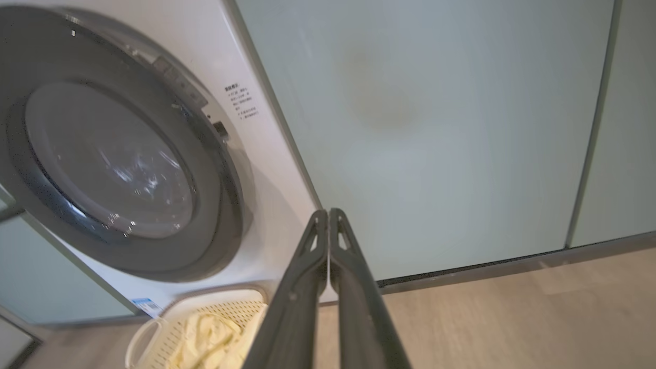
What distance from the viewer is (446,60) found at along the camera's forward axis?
0.320m

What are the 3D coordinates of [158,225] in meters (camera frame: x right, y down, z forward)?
(-0.329, 0.080, 0.496)

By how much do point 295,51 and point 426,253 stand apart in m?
0.425

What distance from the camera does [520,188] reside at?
1.374ft

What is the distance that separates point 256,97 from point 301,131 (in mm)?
77

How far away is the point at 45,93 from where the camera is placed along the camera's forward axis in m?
0.379

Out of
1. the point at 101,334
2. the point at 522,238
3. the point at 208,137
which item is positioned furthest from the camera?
the point at 101,334

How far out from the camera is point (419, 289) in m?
0.607

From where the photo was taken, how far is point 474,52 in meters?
0.315

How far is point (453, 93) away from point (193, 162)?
1.229 ft

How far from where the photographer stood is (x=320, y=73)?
33.3cm

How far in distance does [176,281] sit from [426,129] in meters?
0.548

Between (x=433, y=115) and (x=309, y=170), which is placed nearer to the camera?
(x=433, y=115)

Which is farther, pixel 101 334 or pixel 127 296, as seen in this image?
pixel 101 334

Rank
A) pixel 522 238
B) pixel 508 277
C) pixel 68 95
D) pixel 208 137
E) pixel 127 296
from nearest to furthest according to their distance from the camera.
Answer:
pixel 208 137 → pixel 68 95 → pixel 522 238 → pixel 508 277 → pixel 127 296

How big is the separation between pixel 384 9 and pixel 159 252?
21.82 inches

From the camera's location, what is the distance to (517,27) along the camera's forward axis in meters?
0.299

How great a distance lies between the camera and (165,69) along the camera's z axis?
0.336 m

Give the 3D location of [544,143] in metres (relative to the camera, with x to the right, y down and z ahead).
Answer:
(0.325, -0.061, 0.376)

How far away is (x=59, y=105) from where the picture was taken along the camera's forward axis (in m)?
0.397

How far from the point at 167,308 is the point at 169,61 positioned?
556mm

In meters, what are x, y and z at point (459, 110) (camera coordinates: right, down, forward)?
(0.182, -0.103, 0.353)

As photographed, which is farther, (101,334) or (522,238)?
(101,334)
